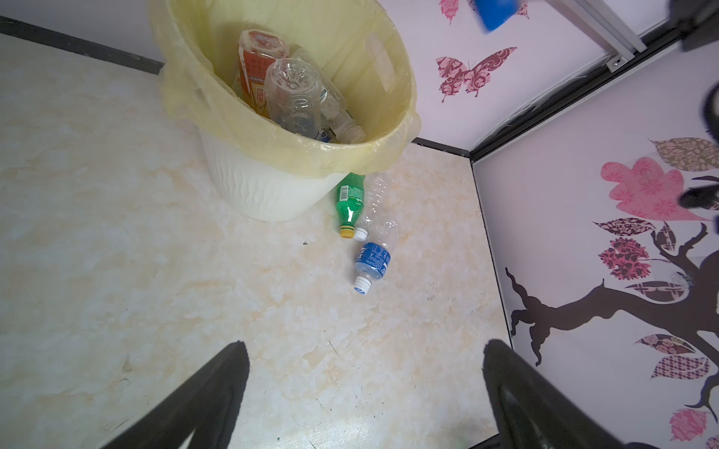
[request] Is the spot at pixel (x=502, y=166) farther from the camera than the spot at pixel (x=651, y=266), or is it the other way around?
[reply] Checking the spot at pixel (x=502, y=166) against the spot at pixel (x=651, y=266), the farther from the camera turns out to be the spot at pixel (x=502, y=166).
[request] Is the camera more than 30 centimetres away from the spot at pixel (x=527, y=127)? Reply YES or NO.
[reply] YES
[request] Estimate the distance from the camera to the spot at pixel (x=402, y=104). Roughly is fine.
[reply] The depth at the spot at pixel (x=402, y=104) is 32 centimetres.
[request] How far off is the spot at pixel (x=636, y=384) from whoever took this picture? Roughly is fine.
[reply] The distance from the camera to the spot at pixel (x=636, y=384) is 53 centimetres.
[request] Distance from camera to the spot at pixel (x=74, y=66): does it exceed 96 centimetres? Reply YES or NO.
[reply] NO
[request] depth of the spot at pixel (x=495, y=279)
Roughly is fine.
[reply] The camera is separated from the spot at pixel (x=495, y=279) by 74 centimetres.
